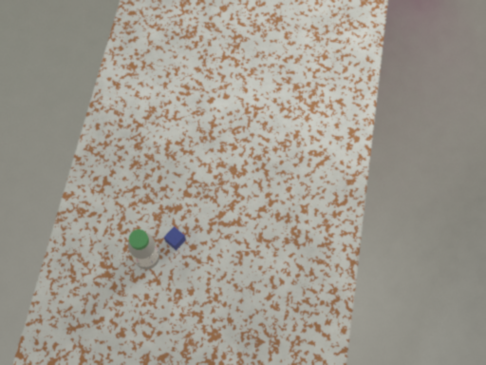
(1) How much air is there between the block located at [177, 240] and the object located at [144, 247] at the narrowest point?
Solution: 1.9 cm.
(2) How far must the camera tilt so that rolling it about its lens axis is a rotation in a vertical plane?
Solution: 67 deg.
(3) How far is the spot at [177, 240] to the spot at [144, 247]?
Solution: 8.4 cm.
